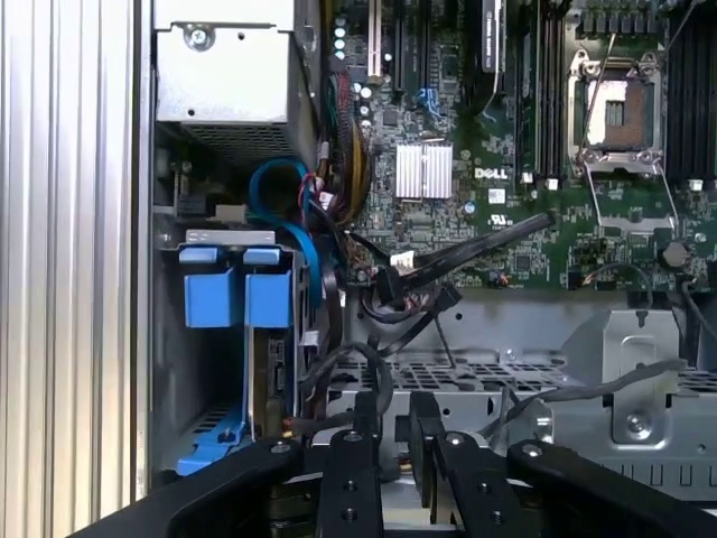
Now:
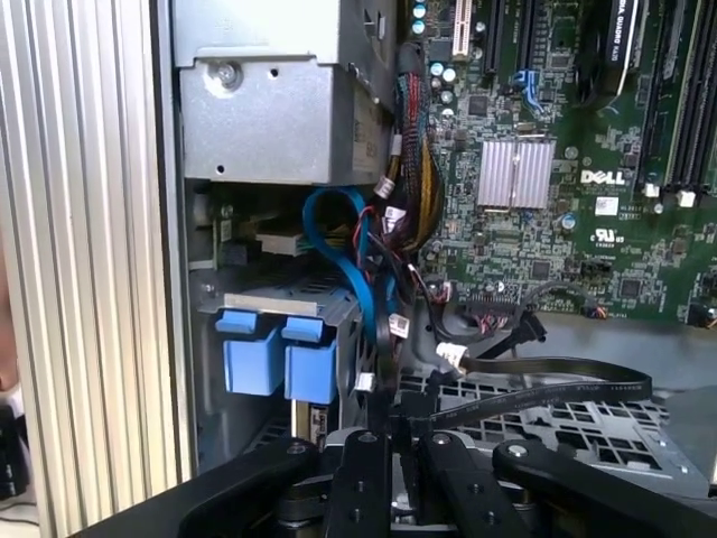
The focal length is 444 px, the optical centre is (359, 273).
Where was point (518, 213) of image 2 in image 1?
[429, 204]
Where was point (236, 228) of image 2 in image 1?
[192, 188]
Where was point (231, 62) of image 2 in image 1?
[203, 27]
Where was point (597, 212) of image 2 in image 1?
[490, 201]
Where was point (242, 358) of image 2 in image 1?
[203, 291]
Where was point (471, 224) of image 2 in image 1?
[391, 215]
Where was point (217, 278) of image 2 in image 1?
[176, 226]
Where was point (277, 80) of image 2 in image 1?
[243, 42]
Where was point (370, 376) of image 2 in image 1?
[315, 333]
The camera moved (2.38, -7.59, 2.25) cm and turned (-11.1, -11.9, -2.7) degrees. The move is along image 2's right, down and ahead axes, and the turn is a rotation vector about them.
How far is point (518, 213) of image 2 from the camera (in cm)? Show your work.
Match in image 1: (429, 204)
Lens distortion: small
Corrected for the turn = (429, 204) rotated by (11.1, 11.9, 2.7) degrees = (541, 111)
Parallax in y = 111 - 213 = -102 px
Pixels from centre = 111 - 273 = -162 px
Depth = (focal length × move down - pixels from centre × move ahead) / parallax = (444 × (-7.59) - (-162) × 2.25) / (-102) = (-3369.96 - (-364.5)) / (-102) = -3005.46 / (-102) = 29.5 cm
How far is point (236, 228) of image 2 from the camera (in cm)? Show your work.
Match in image 1: (192, 188)
Lens distortion: small
Corrected for the turn = (192, 188) rotated by (11.1, 11.9, 2.7) degrees = (291, 96)
Parallax in y = 96 - 228 = -132 px
Pixels from centre = 96 - 273 = -177 px
Depth = (focal length × move down - pixels from centre × move ahead) / parallax = (444 × (-7.59) - (-177) × 2.25) / (-132) = (-3369.96 - (-398.25)) / (-132) = -2971.71 / (-132) = 22.5 cm
